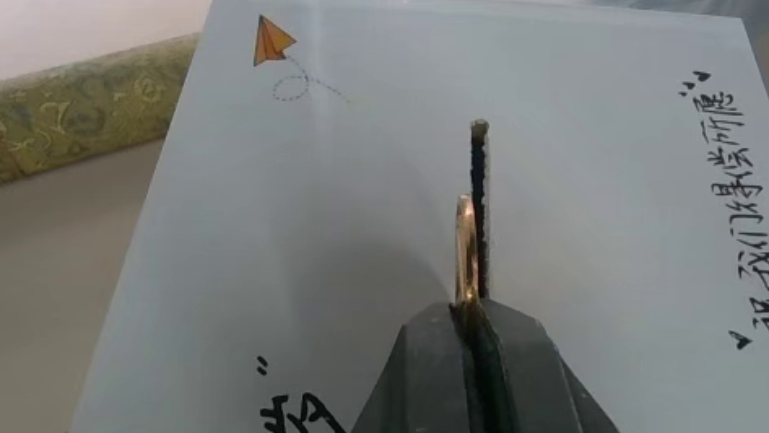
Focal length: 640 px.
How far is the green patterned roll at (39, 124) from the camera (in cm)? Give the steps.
Actual size ≈ 4.2 cm
Endpoints: (27, 75), (50, 168)
Size in the image = √((50 − 27)² + (168 − 75)²) = 96 px
Distance = focal length × actual size ÷ size in the image = 640 × 4.2 ÷ 96 = 28.0 cm
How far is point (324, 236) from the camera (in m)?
0.125
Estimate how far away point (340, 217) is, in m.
0.128
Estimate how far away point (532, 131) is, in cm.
14.4
